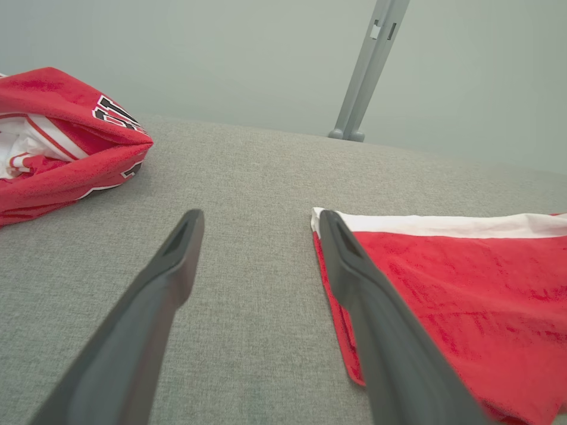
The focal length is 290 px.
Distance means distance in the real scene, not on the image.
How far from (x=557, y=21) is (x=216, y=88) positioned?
758 mm

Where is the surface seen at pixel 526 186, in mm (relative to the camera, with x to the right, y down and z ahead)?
(333, -36, 421)

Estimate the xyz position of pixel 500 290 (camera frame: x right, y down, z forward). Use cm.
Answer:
(16.8, 6.1, 24.0)

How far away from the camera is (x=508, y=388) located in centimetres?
18.4

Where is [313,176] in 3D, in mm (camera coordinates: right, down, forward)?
(33, -40, 324)

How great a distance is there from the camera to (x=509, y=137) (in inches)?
32.78

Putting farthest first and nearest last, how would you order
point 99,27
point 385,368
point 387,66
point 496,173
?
point 387,66
point 99,27
point 496,173
point 385,368

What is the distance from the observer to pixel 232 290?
0.202 m

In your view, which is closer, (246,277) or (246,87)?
(246,277)

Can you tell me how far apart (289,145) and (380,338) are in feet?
1.084

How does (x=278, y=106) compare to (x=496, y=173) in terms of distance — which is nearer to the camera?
(x=496, y=173)

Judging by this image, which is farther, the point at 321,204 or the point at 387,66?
the point at 387,66

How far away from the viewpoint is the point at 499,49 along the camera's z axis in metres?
0.664

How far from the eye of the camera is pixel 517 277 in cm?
25.0

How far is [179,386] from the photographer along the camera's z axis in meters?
0.156

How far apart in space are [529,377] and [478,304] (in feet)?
0.162

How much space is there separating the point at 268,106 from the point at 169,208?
0.497 meters

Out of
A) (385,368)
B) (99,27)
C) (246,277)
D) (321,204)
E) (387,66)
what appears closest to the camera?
(385,368)

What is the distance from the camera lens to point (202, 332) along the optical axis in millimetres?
178

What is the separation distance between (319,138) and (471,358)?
31.1 cm

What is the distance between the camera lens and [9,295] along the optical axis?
6.40 inches

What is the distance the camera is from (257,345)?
0.591 feet

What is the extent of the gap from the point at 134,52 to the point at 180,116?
0.524 feet
